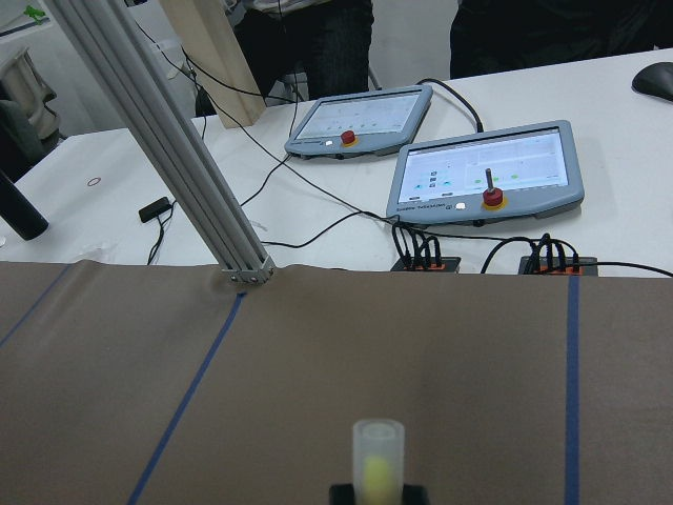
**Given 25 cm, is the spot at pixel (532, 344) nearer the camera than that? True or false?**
false

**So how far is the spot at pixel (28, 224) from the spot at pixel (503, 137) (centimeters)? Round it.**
about 110 cm

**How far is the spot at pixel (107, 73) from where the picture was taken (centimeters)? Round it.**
about 47 cm

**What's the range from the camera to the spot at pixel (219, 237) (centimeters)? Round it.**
about 61 cm

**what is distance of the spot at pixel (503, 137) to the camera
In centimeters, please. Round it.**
about 85 cm

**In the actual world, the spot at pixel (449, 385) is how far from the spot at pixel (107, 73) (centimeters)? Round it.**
about 45 cm

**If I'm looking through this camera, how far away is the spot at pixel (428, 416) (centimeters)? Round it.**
about 45 cm

